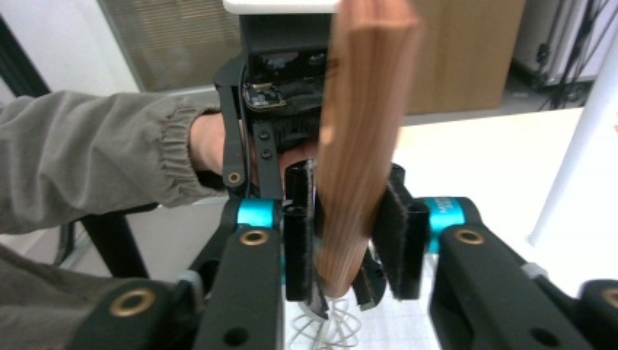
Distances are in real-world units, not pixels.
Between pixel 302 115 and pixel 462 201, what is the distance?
0.338 feet

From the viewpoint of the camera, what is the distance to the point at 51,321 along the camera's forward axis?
1.056 ft

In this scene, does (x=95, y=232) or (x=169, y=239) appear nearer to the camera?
(x=95, y=232)

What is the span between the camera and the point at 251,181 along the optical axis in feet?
0.498

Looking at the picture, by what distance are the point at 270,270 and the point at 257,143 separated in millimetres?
103

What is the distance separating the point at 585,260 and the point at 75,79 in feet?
9.195

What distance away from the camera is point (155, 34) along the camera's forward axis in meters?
2.259

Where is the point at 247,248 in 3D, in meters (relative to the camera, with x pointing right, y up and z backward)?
(-0.013, -0.015, -0.065)

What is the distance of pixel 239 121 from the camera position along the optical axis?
161 millimetres

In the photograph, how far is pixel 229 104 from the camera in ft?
0.527

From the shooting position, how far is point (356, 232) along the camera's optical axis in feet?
0.303

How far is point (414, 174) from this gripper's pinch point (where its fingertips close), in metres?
0.350

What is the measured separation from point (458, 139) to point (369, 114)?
47.4 cm

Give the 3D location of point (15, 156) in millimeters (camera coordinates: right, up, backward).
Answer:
(-273, 16, -292)

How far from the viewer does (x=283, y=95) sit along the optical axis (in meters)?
0.163

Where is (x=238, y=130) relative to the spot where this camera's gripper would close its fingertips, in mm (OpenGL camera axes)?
(-43, 28, -42)

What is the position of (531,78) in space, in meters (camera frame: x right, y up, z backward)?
(1.333, 0.580, -1.889)

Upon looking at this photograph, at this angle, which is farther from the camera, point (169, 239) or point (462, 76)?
point (462, 76)

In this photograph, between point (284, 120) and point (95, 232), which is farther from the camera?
point (95, 232)

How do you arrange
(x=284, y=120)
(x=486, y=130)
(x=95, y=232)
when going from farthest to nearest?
(x=486, y=130) → (x=95, y=232) → (x=284, y=120)

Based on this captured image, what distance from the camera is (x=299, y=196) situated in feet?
0.274

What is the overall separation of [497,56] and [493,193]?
168.1 centimetres

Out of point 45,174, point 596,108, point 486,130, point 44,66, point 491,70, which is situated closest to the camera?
point 596,108

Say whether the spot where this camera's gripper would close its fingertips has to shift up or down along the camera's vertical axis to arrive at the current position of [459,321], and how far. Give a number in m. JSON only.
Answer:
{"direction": "down", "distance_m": 0.024}

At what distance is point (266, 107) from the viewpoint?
0.158 metres

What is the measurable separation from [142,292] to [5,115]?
36.9cm

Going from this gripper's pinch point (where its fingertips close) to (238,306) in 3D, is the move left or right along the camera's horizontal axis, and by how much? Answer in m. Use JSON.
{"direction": "left", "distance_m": 0.020}
